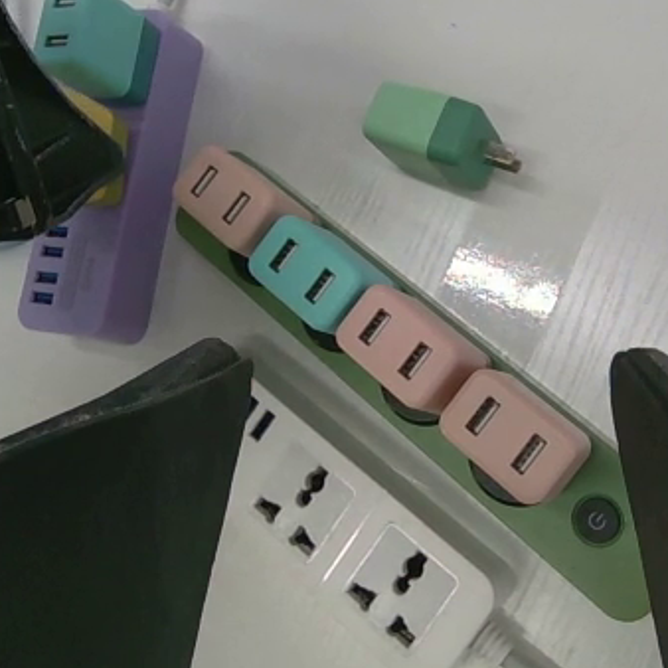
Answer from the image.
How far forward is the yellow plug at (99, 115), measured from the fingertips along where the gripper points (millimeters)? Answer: 176 millimeters
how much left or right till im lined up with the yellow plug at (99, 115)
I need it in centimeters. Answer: Left: 14.2 centimeters
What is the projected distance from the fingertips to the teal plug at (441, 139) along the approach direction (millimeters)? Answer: 147 millimeters
